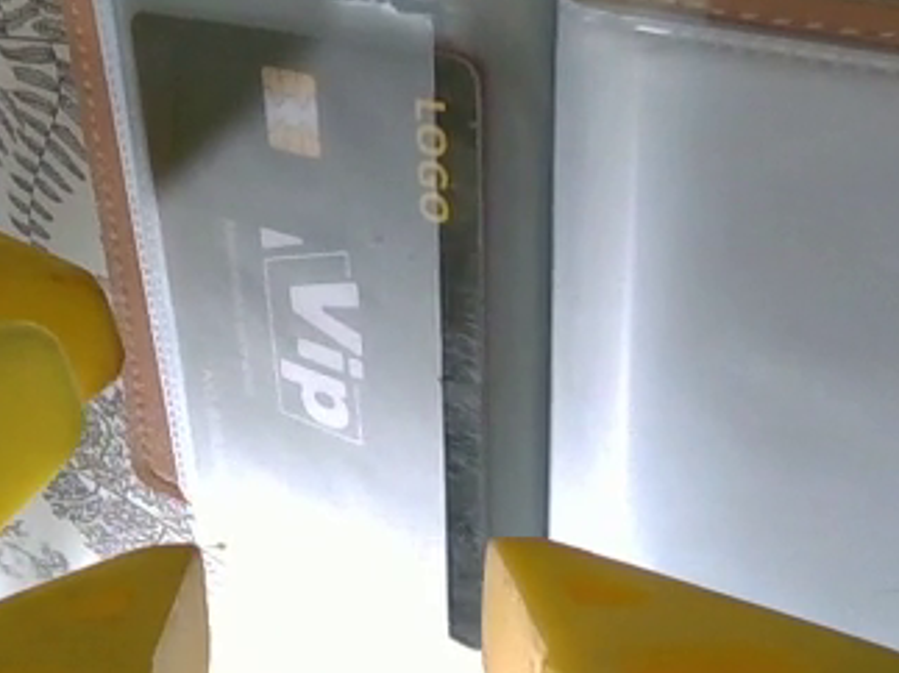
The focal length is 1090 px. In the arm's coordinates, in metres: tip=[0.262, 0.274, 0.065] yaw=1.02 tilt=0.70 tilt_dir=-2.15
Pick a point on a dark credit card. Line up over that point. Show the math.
Dark credit card: pixel (315, 159)
Spot straight below the gripper: (581, 378)
Offset right in the picture ≈ -0.036 m
Offset up in the picture ≈ 0.019 m
Picture right, in the arm's axes = (cos(yaw), sin(yaw)) = (cos(1.02), sin(1.02)) = (0.523, 0.852)
Picture up, in the arm's axes = (-sin(yaw), cos(yaw)) = (-0.852, 0.523)
Move = offset right × picture right + offset up × picture up = -0.036 × (0.523, 0.852) + 0.019 × (-0.852, 0.523) = (-0.035, -0.021) m
New position = tip + move = (0.262, 0.274) + (-0.035, -0.021) = (0.227, 0.253) m
Length of the move = √((-0.035)² + (-0.021)²) = 0.041 m
Already lined up (within 0.02 m)? 0.041 ≥ 0.02, so no
